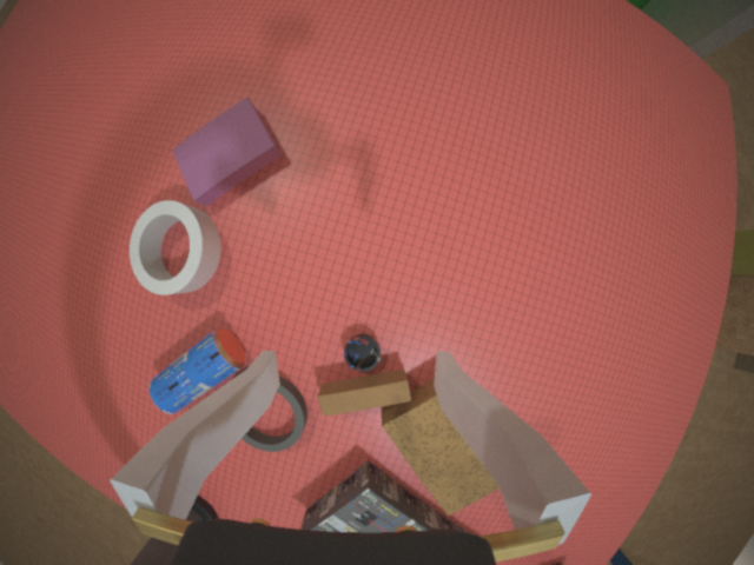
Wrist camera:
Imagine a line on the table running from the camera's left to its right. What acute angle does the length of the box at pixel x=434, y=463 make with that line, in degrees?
59°
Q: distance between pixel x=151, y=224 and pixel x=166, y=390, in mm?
197 mm
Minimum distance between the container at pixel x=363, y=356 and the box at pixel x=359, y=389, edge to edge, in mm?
12 mm
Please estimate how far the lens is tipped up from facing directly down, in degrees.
2°
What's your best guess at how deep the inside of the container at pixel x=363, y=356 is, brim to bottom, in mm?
16 mm
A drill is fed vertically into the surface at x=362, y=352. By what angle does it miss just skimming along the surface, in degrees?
90°
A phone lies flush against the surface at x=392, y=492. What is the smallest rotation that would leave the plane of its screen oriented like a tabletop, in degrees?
90°
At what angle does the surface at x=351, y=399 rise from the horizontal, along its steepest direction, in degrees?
0°
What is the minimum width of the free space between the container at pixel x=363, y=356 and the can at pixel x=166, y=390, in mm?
116 mm
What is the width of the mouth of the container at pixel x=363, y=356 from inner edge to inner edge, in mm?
34 mm
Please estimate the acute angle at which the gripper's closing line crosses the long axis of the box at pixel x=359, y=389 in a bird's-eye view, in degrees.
11°
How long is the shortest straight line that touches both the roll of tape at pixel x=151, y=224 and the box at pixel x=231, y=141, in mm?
8 mm
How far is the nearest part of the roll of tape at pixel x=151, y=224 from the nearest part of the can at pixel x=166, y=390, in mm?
57 mm
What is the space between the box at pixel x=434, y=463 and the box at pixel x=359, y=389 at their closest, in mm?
6 mm
